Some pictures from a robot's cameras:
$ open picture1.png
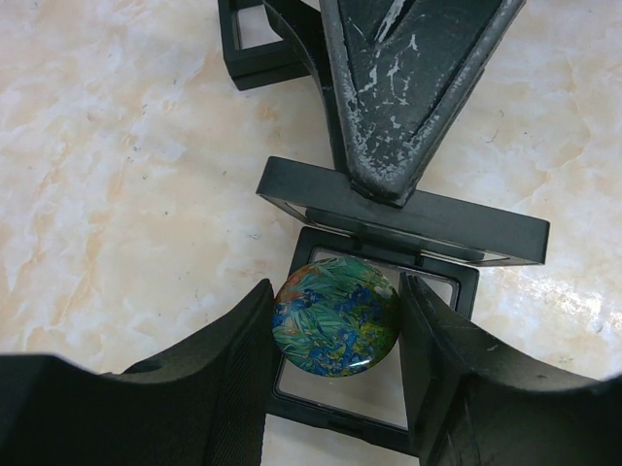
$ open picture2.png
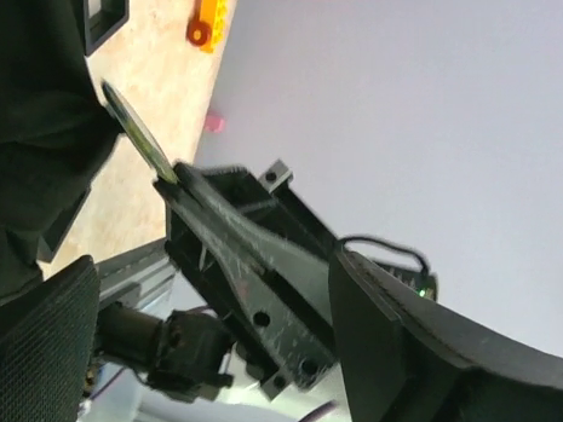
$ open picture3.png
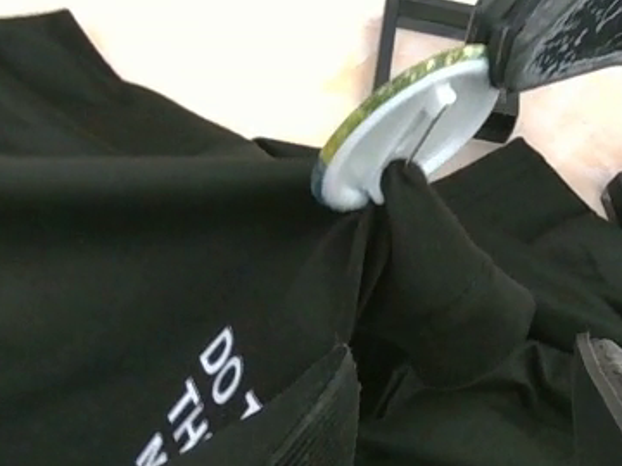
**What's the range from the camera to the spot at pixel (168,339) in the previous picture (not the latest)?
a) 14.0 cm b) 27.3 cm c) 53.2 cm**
c

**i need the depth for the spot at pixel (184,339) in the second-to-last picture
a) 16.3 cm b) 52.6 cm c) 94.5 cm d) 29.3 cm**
b

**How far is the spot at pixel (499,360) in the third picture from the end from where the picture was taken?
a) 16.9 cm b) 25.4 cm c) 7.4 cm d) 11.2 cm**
c

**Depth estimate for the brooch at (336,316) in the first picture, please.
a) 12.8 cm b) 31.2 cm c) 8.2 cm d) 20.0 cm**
a

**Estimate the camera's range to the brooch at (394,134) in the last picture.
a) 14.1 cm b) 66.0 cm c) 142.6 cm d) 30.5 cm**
a

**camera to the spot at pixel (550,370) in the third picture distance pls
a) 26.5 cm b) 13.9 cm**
a

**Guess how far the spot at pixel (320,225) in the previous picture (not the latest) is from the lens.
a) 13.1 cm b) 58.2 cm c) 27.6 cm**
c

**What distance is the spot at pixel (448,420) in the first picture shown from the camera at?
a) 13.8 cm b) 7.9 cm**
b

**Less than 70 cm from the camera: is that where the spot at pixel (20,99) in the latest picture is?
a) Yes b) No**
a

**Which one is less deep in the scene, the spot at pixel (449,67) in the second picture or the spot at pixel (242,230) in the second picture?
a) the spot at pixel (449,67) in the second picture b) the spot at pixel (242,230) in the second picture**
b

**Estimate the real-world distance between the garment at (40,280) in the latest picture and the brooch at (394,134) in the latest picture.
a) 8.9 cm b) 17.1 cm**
b

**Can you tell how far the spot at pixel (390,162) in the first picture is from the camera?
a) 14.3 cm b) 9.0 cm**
b

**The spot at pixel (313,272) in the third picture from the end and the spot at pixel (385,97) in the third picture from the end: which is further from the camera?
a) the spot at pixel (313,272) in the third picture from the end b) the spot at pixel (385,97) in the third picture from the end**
a

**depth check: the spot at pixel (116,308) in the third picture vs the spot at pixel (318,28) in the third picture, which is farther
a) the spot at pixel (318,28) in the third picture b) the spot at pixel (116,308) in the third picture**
a

